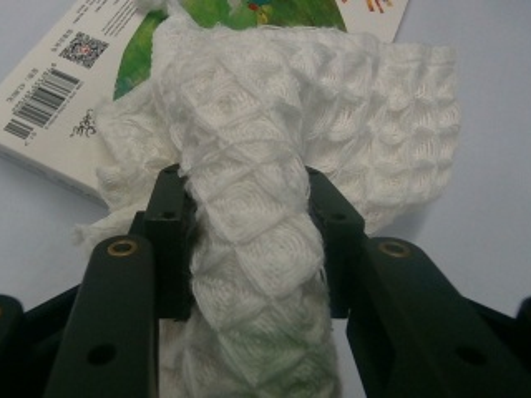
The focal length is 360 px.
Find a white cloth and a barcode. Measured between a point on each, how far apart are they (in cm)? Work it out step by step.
White cloth: pixel (263, 101), depth ≈ 8.4 cm
Barcode: pixel (40, 103), depth ≈ 13.2 cm
Offset in the image plane ≈ 7.6 cm
Depth offset = 13.2 − 8.4 = 4.8 cm
Straight-line distance = √(offset in the image plane² + depth offset²) = √(7.6² + 4.8²) = 9.0 cm
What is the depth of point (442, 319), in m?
0.054
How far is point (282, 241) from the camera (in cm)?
7.0
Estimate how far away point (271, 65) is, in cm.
9.1
